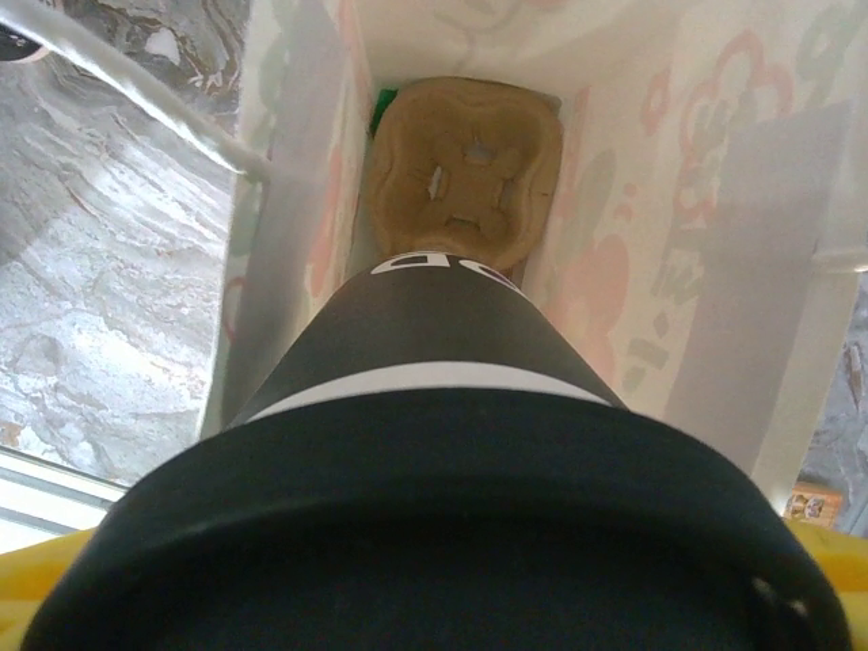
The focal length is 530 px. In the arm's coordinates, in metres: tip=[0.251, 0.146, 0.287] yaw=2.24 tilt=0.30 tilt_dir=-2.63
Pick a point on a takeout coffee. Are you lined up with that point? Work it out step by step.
Takeout coffee: pixel (434, 460)
Where the gripper would land: (418, 321)
Offset right in the picture ≈ -0.003 m
Offset up in the picture ≈ 0.029 m, after correcting for the viewing angle (in raw pixels, the point is below the landing spot)
Picture right, in the arm's axes = (cos(yaw), sin(yaw)) = (cos(2.24), sin(2.24)) = (-0.620, 0.784)
Picture up, in the arm's axes = (-sin(yaw), cos(yaw)) = (-0.784, -0.620)
Move = offset right × picture right + offset up × picture up = -0.003 × (-0.620, 0.784) + 0.029 × (-0.784, -0.620) = (-0.021, -0.020) m
New position = tip + move = (0.251, 0.146) + (-0.021, -0.020) = (0.230, 0.126) m
Distance to move = √((-0.021)² + (-0.020)²) = 0.029 m
Lined up (within 0.02 m)? 0.029 ≥ 0.02, so no
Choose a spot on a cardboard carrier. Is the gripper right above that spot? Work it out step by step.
Cardboard carrier: pixel (468, 170)
Where the gripper would land: (418, 321)
Offset right in the picture ≈ 0.031 m
Offset up in the picture ≈ 0.092 m
Picture right, in the arm's axes = (cos(yaw), sin(yaw)) = (cos(2.24), sin(2.24)) = (-0.620, 0.784)
Picture up, in the arm's axes = (-sin(yaw), cos(yaw)) = (-0.784, -0.620)
Move = offset right × picture right + offset up × picture up = 0.031 × (-0.620, 0.784) + 0.092 × (-0.784, -0.620) = (-0.091, -0.033) m
New position = tip + move = (0.251, 0.146) + (-0.091, -0.033) = (0.160, 0.113) m
Distance to move = √((-0.091)² + (-0.033)²) = 0.097 m
Lined up (within 0.02 m)? 0.097 ≥ 0.02, so no
